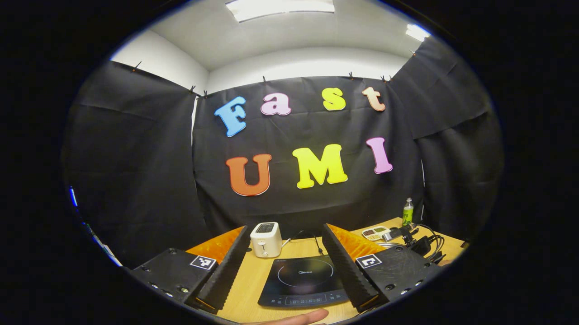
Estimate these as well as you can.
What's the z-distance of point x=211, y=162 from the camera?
around 90.7 cm
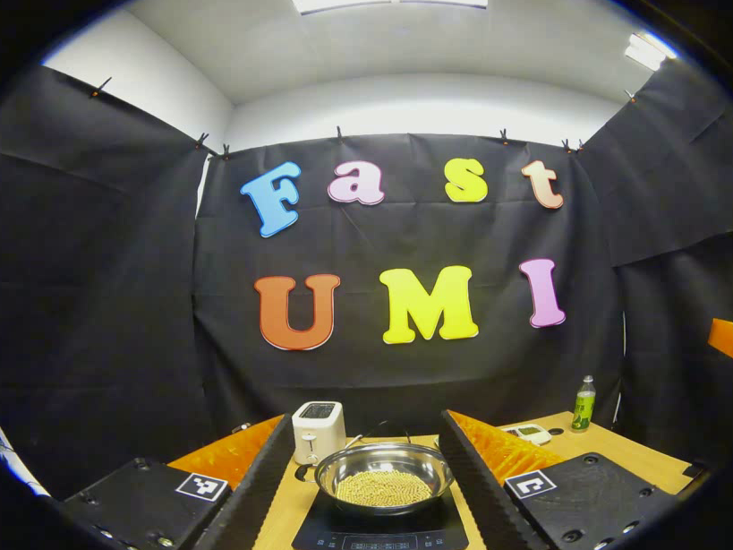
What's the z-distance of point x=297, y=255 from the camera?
around 103.1 cm
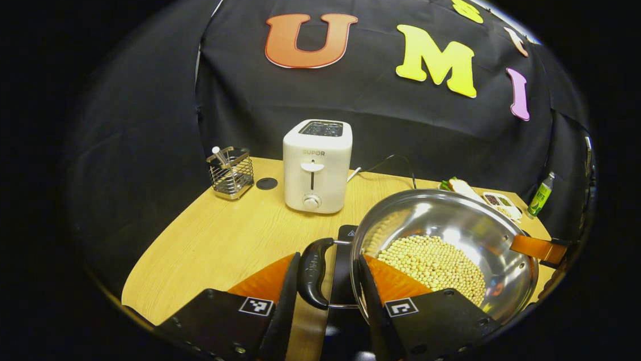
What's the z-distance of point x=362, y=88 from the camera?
around 49.4 cm
